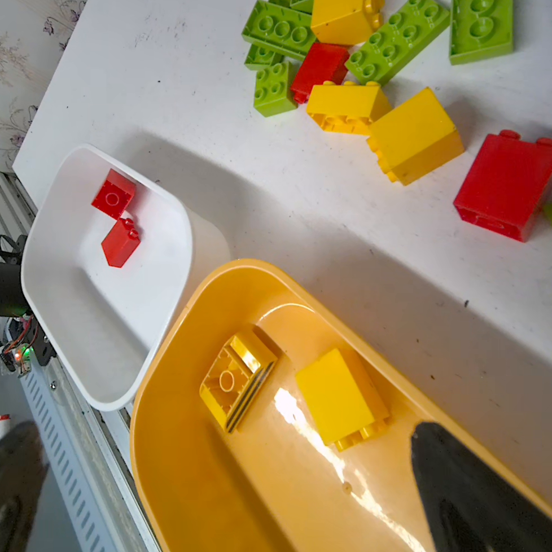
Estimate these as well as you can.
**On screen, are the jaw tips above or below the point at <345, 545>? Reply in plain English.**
In the picture, the jaw tips are above the point at <345, 545>.

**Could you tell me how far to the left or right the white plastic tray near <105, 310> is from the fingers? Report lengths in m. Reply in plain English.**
Taken left-right from the claw, the white plastic tray near <105, 310> is located 0.123 m to the left.

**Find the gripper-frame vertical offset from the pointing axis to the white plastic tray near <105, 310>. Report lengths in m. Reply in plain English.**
The up/down move of the end effector in its own frame that lines it up with the white plastic tray near <105, 310> is 0.172 m down.

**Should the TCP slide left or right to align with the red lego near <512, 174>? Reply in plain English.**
In this image, the red lego near <512, 174> sits on the gripper's right.

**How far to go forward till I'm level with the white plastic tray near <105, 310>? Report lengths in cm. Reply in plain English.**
The approach-axis offset between the TCP and the white plastic tray near <105, 310> is 26.4 cm.

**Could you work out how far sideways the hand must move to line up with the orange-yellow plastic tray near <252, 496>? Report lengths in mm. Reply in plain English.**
The lateral shift required before the jaws line up with the orange-yellow plastic tray near <252, 496> is 21 mm to the right.

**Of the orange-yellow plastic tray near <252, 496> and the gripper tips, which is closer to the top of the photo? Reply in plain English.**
The gripper tips are nearer the top of the photo than the orange-yellow plastic tray near <252, 496>.

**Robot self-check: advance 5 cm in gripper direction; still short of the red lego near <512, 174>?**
Yep.

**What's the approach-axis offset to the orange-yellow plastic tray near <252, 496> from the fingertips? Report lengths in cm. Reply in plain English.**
The axial distance from the jaws to the orange-yellow plastic tray near <252, 496> is 9.1 cm.

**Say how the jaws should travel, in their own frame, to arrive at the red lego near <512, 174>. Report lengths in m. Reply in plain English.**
In the end effector's own frame, reaching the red lego near <512, 174> takes a move of 0.141 m to the right, 0.025 m up and 0.111 m forward.

